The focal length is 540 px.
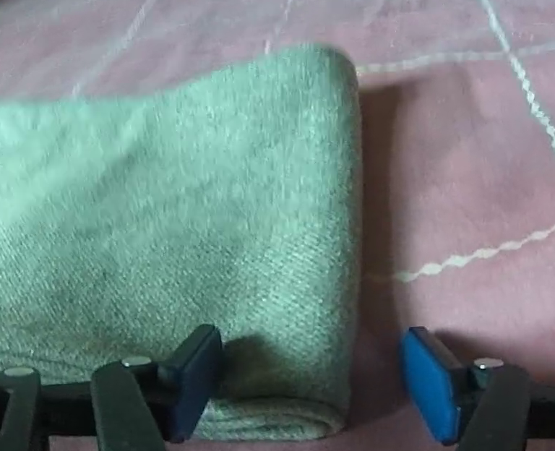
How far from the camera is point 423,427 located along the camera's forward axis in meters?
0.134

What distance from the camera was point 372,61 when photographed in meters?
0.303

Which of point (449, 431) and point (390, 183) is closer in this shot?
point (449, 431)

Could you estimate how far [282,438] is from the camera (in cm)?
13.2

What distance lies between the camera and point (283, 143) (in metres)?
0.217

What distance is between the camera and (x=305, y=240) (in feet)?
0.579

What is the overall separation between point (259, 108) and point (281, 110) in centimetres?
1.2

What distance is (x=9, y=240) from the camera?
0.221 m

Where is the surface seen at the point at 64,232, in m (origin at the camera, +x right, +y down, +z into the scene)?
(-0.090, 0.003, 0.218)

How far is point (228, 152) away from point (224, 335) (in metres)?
0.099

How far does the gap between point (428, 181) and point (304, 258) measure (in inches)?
2.63

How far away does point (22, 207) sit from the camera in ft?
0.797

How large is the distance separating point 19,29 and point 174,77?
1.306 ft

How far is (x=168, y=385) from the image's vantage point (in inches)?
4.11

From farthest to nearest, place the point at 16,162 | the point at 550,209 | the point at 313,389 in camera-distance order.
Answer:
the point at 16,162, the point at 550,209, the point at 313,389

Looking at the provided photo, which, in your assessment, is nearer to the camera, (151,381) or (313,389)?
(151,381)

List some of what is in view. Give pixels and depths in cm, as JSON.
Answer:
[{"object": "pants", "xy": [152, 215], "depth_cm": 21.3}]

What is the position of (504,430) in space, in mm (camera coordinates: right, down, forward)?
(33, 30, 71)
